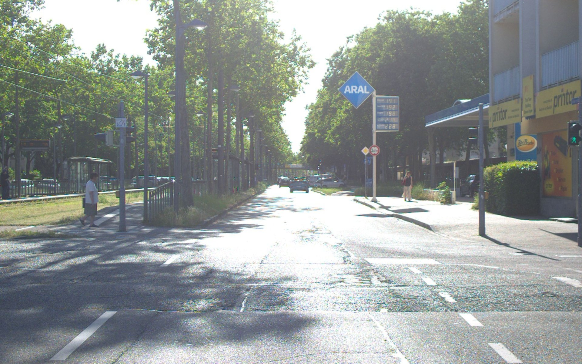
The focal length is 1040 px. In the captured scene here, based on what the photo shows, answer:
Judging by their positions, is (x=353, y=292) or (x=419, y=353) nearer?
(x=419, y=353)

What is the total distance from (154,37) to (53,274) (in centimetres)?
3589

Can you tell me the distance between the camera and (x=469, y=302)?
12.2 meters

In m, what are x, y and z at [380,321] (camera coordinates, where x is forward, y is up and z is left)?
(10.44, -1.43, -0.92)

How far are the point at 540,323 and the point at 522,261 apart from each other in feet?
27.4

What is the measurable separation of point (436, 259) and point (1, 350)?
37.7 feet

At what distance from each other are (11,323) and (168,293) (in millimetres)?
2897

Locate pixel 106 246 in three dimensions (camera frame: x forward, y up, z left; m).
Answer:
(20.75, -1.36, 3.64)

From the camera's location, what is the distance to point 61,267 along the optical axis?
16077 mm

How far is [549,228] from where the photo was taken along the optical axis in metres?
28.2

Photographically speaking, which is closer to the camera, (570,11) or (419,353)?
(419,353)

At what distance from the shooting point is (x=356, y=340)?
9485 mm

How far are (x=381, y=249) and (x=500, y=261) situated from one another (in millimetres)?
3292

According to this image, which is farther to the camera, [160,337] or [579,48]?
[579,48]

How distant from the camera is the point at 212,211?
34.3 m

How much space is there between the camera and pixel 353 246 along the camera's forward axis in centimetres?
2239

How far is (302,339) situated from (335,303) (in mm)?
2570

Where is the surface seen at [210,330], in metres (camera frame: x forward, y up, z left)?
(9.97, -1.45, 0.76)

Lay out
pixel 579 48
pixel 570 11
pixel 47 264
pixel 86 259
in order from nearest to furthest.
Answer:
1. pixel 47 264
2. pixel 86 259
3. pixel 579 48
4. pixel 570 11

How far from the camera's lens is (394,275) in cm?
1519

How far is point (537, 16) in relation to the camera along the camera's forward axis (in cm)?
3230

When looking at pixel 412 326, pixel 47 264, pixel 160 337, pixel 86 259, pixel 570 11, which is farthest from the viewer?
pixel 570 11

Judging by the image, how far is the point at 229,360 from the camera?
830 cm
